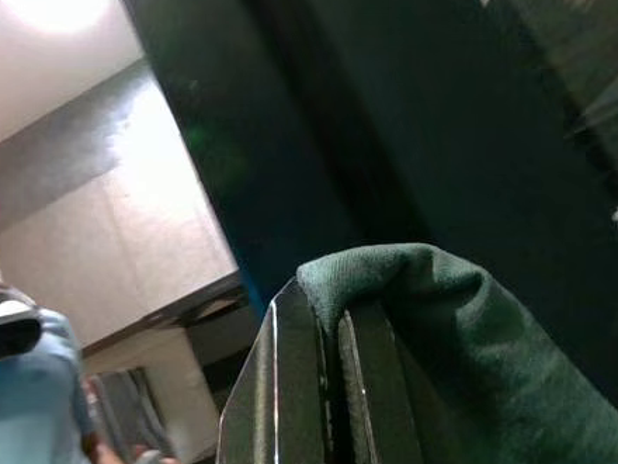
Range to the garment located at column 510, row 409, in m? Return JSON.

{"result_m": 0.105}

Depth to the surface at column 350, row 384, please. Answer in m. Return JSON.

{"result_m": 0.077}

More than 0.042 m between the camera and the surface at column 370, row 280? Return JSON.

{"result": true}

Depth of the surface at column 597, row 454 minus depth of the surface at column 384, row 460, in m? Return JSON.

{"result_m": 0.035}

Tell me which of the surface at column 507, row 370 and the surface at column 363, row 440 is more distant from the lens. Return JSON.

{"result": "surface at column 507, row 370"}

